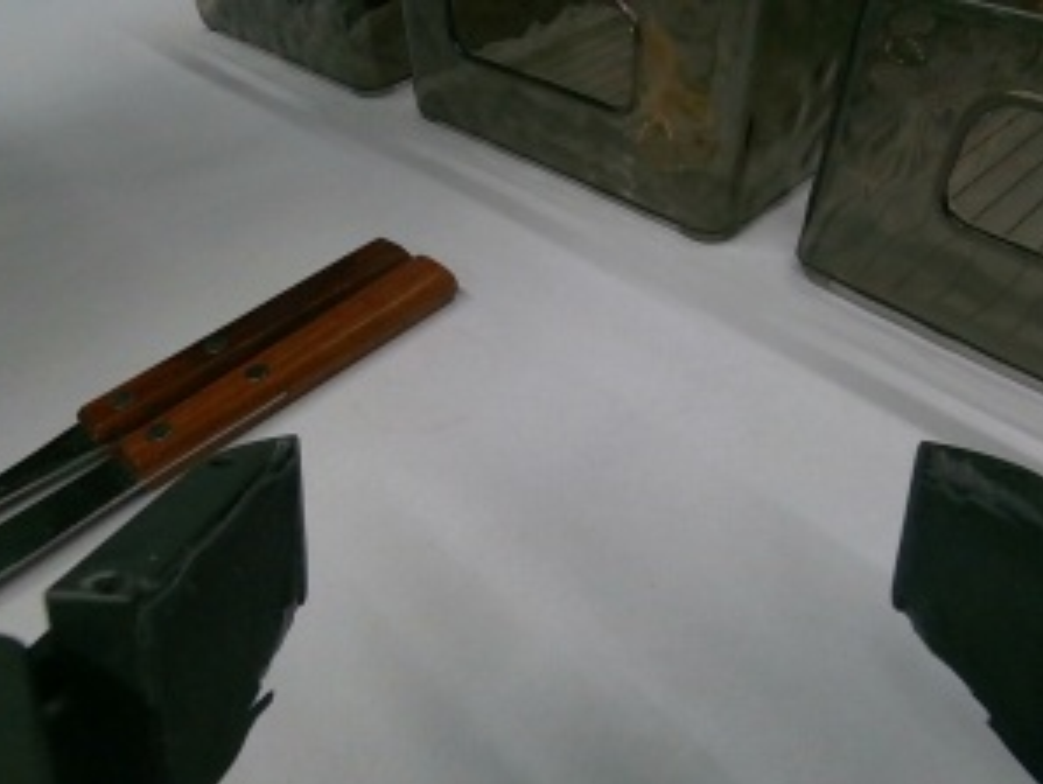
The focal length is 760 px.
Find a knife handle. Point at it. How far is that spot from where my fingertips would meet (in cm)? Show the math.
Where the fingertips would meet: pixel (584, 464), depth: about 11.2 cm
Knife handle: pixel (187, 372), depth: about 19.2 cm
Ahead = object depth - fingertip depth = 19.2 - 11.2 = 8.0 cm
Right of the fingertips: about -9.4 cm
Down from the fingertips: about -1.8 cm
Total distance = sqrt(ahead^2 + right^2 + down^2) = sqrt(8.0^2 + (-9.4)^2 + (-1.8)^2) = 12.5 cm
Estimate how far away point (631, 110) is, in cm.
22.4
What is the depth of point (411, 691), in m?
0.142
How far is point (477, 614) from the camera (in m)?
0.152
